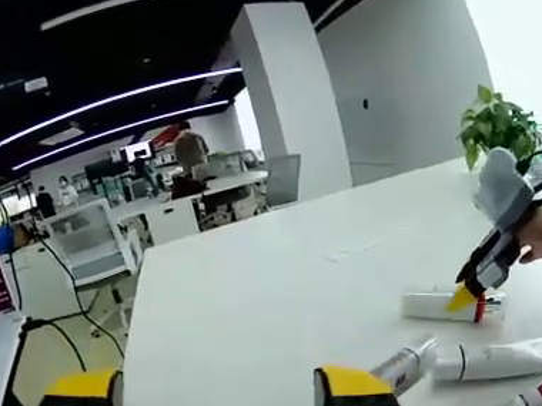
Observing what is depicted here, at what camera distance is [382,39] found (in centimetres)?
309.9

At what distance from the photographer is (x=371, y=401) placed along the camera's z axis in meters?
0.079

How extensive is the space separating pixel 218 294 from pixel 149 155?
14.694 ft

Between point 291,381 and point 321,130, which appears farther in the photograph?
point 321,130

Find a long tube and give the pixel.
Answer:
[501, 358]

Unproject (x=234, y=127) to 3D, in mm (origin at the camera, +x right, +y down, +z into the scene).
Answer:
(-625, -1372, 5315)

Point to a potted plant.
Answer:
[498,128]

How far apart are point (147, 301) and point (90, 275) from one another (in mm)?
1387

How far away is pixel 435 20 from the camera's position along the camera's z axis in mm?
2310

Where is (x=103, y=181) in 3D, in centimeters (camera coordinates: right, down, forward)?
(-252.6, -38.0, 408.9)

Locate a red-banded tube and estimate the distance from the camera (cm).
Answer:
[441, 308], 34.9 cm

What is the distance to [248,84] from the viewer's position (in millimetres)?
3495

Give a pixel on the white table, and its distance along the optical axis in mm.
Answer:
(246,306), 520 mm

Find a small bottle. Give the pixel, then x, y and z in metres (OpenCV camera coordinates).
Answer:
(401, 363), at (0.147, 0.164, 0.268)

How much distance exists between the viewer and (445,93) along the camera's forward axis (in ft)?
8.382

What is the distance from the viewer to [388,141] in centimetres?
354.4

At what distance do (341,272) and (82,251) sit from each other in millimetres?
1792

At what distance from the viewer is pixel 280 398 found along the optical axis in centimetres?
29.1

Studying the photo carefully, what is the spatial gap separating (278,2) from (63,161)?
411.2cm

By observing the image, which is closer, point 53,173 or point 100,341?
point 100,341

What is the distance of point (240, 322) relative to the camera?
18.56 inches
